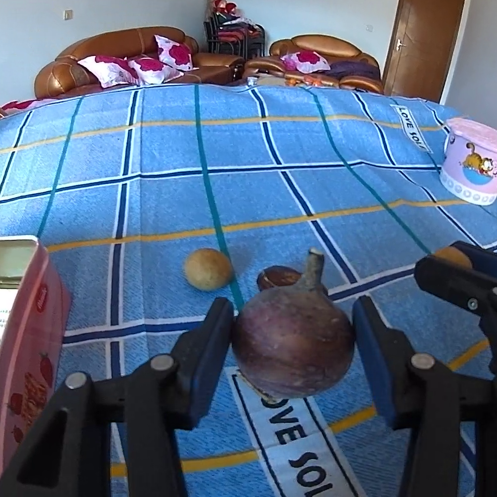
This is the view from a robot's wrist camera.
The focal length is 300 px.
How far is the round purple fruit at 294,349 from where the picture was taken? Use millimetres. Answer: 96
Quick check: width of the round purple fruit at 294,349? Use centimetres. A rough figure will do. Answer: 4
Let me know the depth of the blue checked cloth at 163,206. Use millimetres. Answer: 233
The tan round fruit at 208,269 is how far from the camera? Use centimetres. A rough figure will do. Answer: 17
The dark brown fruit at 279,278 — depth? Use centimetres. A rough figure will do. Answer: 16
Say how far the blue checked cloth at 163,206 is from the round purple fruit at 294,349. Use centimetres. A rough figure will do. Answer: 18
